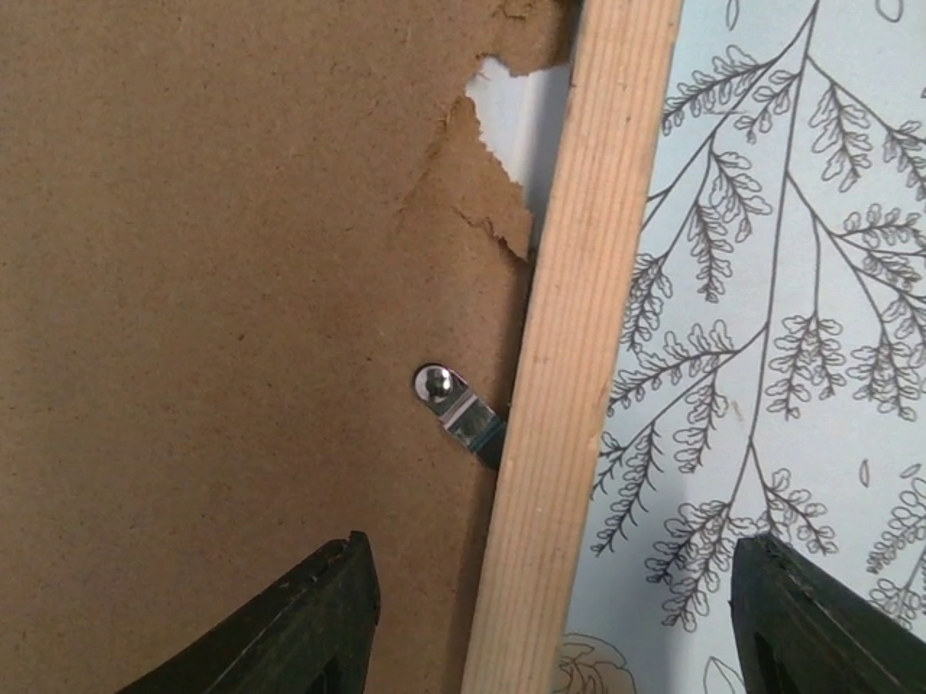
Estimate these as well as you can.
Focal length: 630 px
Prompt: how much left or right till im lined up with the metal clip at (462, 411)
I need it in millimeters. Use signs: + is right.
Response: -16

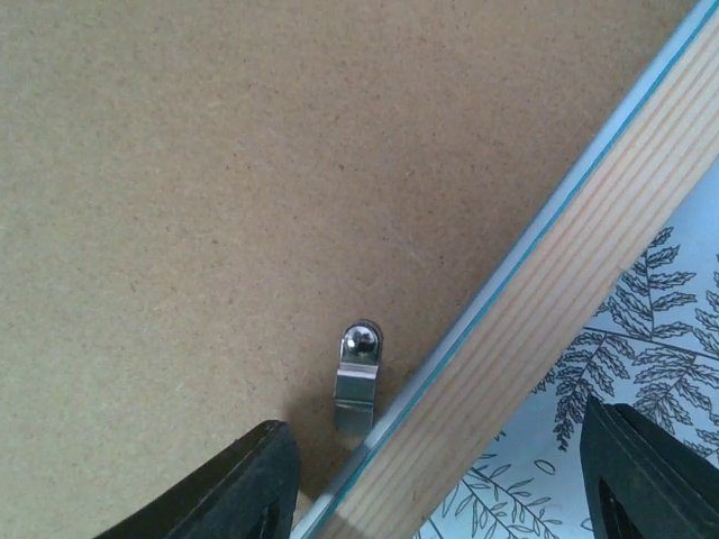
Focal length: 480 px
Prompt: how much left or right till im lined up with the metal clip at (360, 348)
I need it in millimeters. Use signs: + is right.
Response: -17

